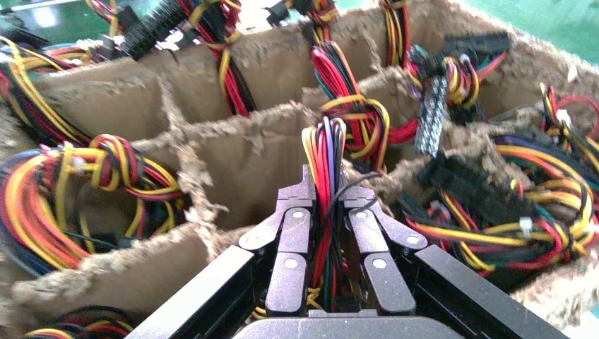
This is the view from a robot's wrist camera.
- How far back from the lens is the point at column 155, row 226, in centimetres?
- approx. 20.5 cm
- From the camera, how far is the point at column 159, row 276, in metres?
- approx. 0.163 m
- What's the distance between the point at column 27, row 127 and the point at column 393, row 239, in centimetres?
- approx. 24.7 cm
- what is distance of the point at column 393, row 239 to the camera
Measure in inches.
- approx. 3.9 in
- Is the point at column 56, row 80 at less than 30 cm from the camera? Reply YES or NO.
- YES
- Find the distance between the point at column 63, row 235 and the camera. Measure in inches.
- approx. 5.9 in
